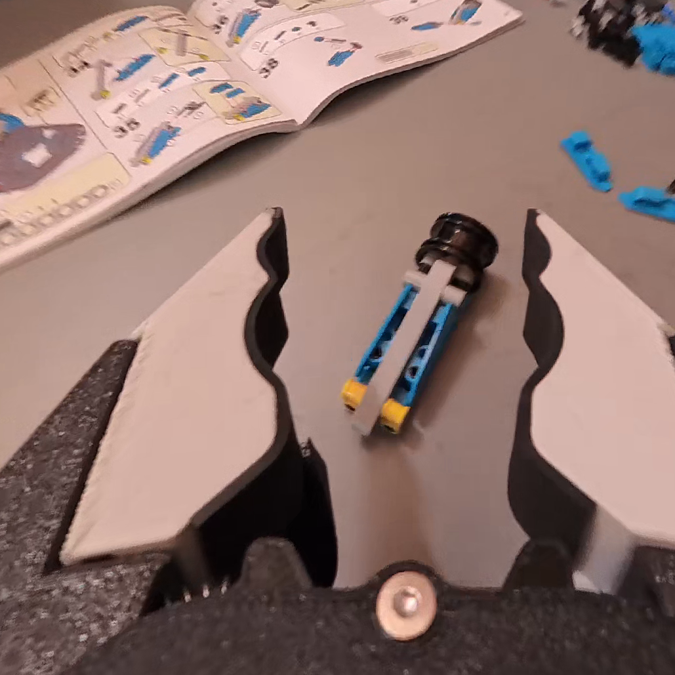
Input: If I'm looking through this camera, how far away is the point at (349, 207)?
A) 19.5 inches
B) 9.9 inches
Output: B)
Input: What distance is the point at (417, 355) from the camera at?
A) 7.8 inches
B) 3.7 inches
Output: A)
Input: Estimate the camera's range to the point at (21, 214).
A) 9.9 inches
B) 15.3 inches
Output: A)
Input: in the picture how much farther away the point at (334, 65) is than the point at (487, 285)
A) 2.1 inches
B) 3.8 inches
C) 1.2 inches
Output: A)
